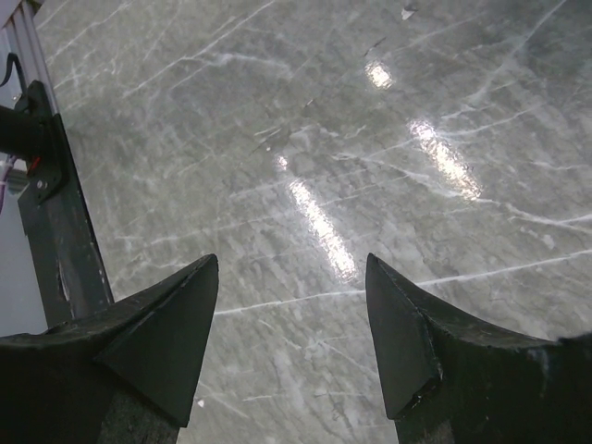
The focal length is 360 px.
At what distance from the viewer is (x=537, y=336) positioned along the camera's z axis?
0.728 ft

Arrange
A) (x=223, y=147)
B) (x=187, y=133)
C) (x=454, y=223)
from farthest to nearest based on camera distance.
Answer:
(x=187, y=133) > (x=223, y=147) > (x=454, y=223)

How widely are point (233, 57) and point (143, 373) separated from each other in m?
0.357

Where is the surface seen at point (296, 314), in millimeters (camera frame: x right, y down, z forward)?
(-5, 78, 302)

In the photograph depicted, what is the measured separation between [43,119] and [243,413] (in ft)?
1.630

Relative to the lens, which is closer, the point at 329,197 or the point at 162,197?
the point at 329,197

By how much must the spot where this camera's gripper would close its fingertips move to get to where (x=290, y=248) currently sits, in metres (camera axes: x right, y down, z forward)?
(-0.005, 0.006, 0.163)

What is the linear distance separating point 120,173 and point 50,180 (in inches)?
5.34

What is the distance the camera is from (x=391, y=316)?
10.3 cm

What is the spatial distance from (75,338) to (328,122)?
10.81 inches

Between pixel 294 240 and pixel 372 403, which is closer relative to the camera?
pixel 372 403

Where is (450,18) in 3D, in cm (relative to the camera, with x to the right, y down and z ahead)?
(11.2, -15.3, 27.3)

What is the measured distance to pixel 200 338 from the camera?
123 millimetres

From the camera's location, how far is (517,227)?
23.5cm

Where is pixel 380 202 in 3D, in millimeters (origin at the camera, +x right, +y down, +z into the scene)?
(60, -14, 281)

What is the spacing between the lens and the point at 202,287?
0.125 m

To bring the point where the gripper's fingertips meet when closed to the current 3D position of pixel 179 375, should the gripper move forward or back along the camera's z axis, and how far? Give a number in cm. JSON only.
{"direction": "back", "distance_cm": 4.6}

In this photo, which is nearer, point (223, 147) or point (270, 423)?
point (270, 423)

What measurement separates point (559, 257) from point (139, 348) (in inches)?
9.49

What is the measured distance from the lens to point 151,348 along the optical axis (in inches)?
3.35

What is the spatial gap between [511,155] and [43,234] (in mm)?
555

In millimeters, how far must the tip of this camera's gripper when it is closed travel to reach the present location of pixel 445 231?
150

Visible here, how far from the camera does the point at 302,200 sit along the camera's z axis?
1.028 feet

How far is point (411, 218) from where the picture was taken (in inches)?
10.55

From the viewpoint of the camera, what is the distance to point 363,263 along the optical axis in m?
0.280

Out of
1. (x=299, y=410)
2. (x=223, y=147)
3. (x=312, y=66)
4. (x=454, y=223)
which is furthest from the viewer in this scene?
(x=223, y=147)

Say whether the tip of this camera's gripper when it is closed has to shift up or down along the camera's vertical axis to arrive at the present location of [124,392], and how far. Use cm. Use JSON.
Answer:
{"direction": "down", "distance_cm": 1.7}
